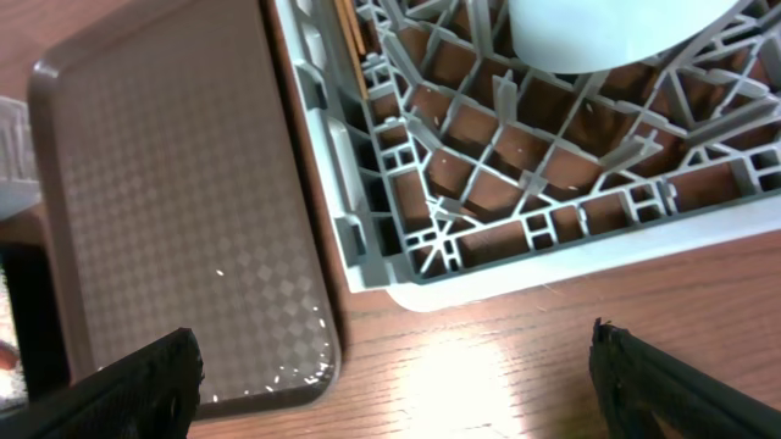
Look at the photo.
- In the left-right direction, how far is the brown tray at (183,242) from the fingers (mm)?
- left by 196 mm
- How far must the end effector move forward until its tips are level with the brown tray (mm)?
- roughly 261 mm
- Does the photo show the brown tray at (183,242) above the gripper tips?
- yes
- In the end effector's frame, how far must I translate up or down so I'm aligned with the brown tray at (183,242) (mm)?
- down by 107 mm
